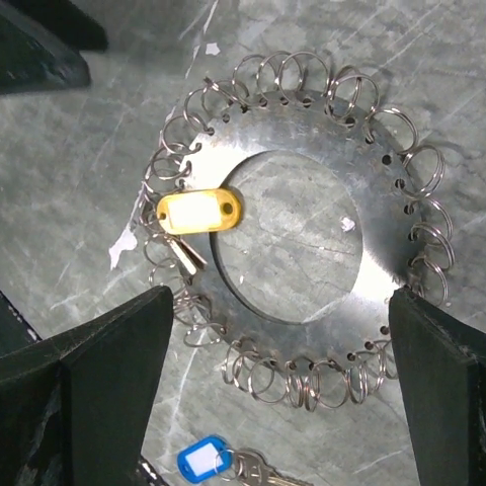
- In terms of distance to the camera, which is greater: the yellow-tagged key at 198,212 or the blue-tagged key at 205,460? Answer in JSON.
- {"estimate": "blue-tagged key"}
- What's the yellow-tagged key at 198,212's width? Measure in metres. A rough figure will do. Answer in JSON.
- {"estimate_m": 0.02}
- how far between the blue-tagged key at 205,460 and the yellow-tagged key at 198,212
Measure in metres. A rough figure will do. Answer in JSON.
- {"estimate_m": 0.15}
